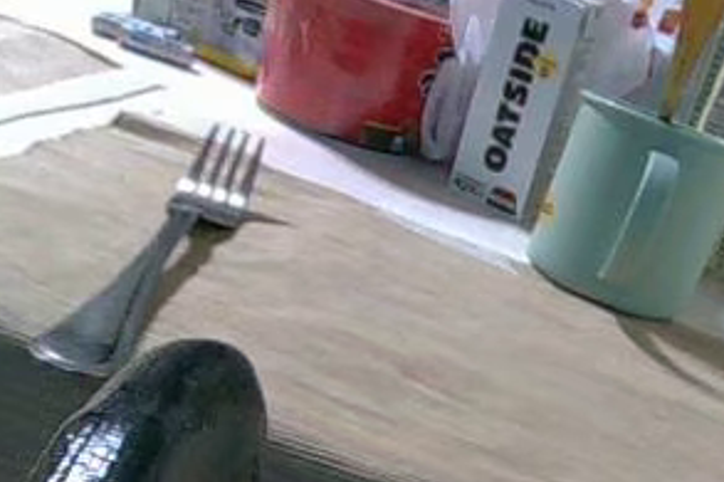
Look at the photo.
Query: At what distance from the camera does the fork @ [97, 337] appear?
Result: 260 millimetres
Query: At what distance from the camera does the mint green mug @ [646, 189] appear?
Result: 391 millimetres
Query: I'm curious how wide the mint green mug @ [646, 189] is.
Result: 77 millimetres
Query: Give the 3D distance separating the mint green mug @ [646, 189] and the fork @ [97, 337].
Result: 223 millimetres
